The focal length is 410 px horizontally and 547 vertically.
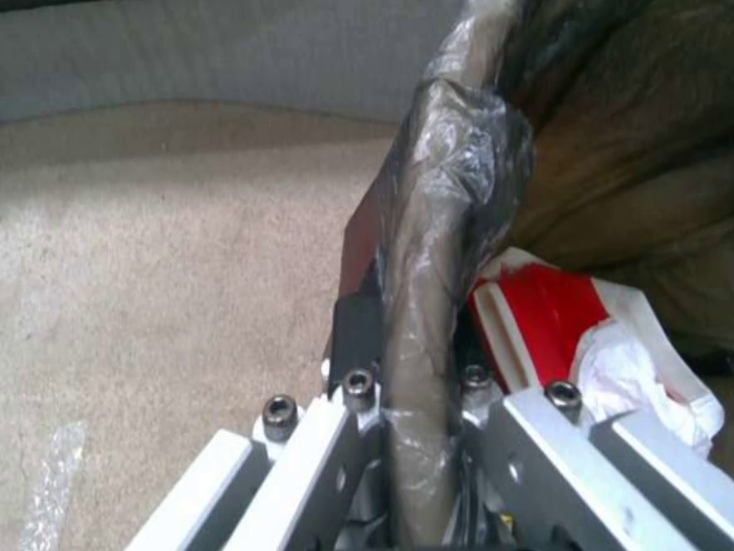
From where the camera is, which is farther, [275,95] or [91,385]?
[275,95]

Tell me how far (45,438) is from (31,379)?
0.072m

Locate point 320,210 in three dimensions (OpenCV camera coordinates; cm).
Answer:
(-6.8, -6.9, 57.4)

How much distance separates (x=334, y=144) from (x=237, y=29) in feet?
0.611

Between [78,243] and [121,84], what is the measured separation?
0.215 m

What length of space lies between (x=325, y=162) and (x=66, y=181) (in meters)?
0.427

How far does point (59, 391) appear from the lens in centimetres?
48.4

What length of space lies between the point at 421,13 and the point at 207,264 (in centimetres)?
37.5

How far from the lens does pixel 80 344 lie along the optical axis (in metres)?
0.510

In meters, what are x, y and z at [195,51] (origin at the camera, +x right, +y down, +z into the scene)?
(-0.264, -0.258, 0.610)

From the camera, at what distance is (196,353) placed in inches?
19.54

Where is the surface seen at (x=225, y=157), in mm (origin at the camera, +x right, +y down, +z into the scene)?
(-225, -140, 634)

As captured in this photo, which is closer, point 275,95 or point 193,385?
point 193,385

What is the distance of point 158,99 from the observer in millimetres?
676

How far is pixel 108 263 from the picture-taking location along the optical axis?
1.844 feet

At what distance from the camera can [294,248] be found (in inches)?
21.75

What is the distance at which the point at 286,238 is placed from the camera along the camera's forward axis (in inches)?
22.05

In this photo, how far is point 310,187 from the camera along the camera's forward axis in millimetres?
595

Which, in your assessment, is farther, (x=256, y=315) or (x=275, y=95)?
(x=275, y=95)

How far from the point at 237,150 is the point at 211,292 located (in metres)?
0.200

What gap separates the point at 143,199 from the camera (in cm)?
60.8
